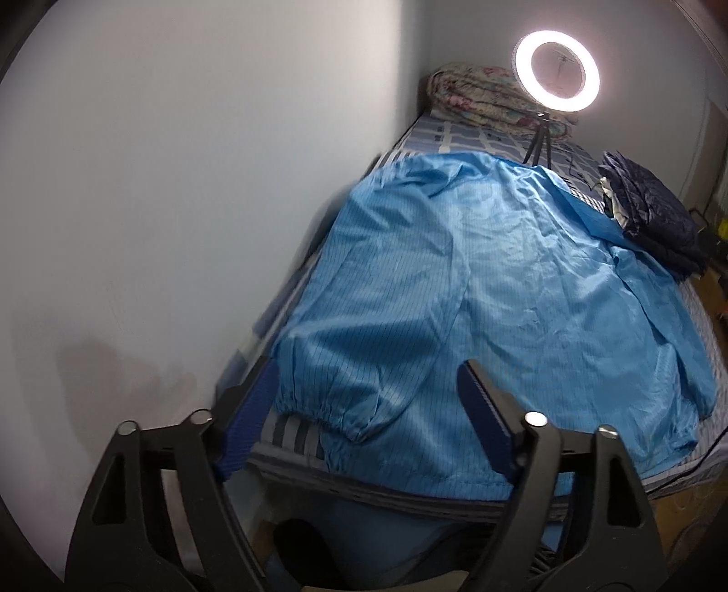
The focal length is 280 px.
[request] need distance the rolled floral quilt at x=478, y=94 to the bed at x=291, y=433
(Unit: cm)
[reply] 140.8
[request] Check if the bed at x=291, y=433 is closer to camera than the large blue jacket at x=501, y=283.
[reply] Yes
[request] Can you estimate how far point x=598, y=307 is from point x=344, y=380? (Unit: cm)
[reply] 40.1
[request] Let me know the depth of point x=315, y=232. (Unit: cm)
[reply] 46.0
